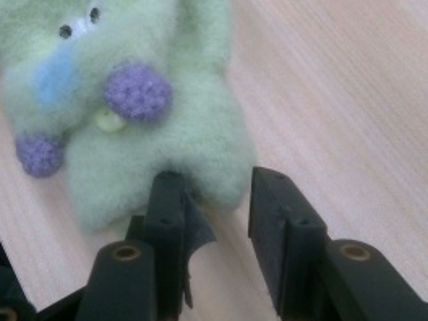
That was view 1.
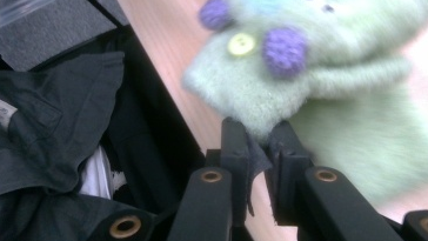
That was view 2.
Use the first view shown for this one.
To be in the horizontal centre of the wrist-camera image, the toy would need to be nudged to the right.
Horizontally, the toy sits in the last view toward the right.
